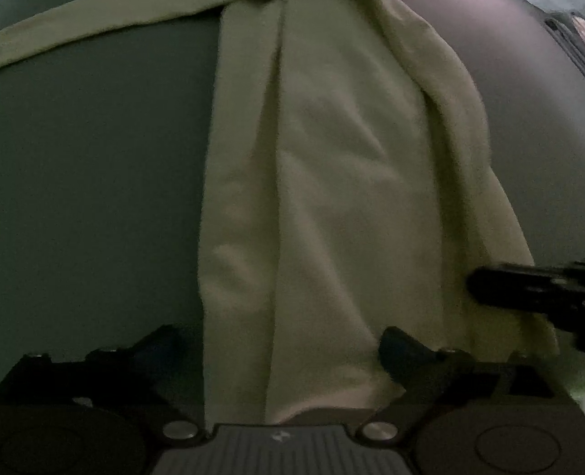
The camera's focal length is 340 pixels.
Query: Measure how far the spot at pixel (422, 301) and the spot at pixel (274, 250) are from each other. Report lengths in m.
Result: 0.082m
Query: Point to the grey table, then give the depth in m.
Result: (76, 176), 0.176m
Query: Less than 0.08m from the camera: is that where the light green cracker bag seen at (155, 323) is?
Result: Not visible
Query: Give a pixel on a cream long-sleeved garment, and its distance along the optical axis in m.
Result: (353, 158), 0.186m
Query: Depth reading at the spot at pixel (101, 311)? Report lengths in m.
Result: 0.149m
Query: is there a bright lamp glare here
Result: No
